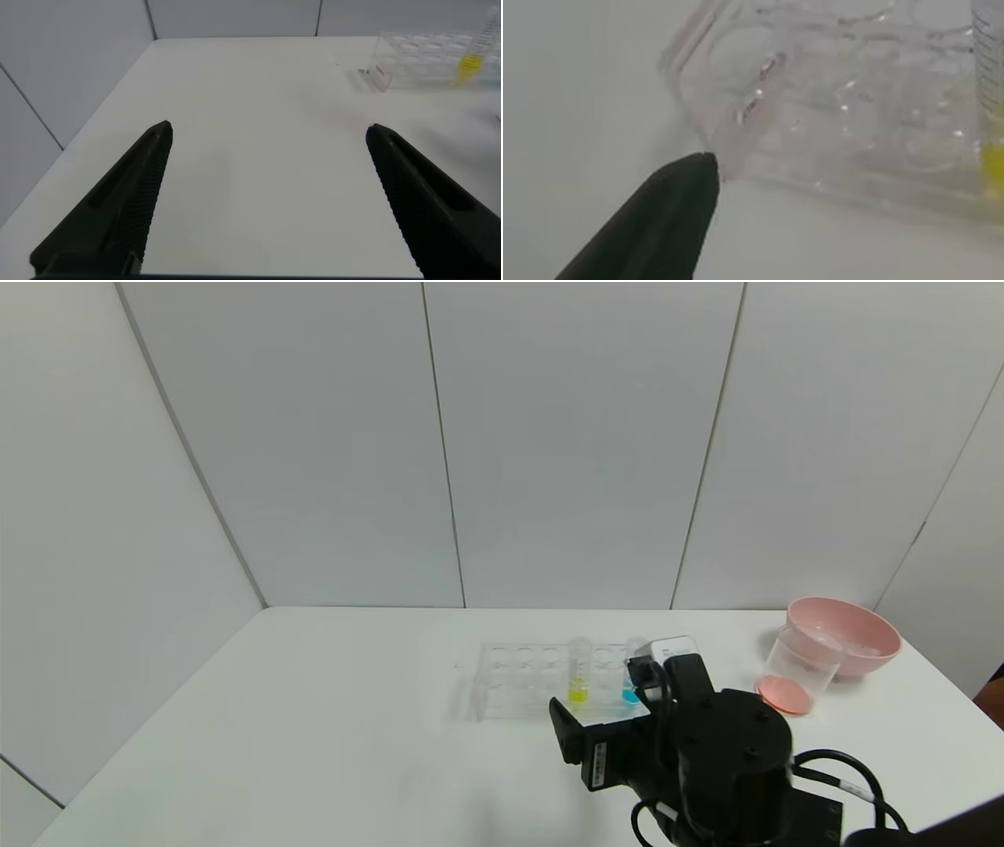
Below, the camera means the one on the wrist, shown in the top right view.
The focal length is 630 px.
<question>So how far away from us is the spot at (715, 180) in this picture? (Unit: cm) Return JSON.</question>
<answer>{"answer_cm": 12.0}</answer>
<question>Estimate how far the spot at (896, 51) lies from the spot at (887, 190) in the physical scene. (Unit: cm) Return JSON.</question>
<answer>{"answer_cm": 6.5}</answer>
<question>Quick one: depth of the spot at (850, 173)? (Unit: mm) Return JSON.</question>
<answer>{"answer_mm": 289}</answer>
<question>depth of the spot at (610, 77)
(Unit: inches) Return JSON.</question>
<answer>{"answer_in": 15.2}</answer>
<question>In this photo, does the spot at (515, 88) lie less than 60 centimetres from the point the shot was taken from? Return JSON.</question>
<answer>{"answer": true}</answer>
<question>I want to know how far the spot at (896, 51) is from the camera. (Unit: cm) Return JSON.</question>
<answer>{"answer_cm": 24.9}</answer>
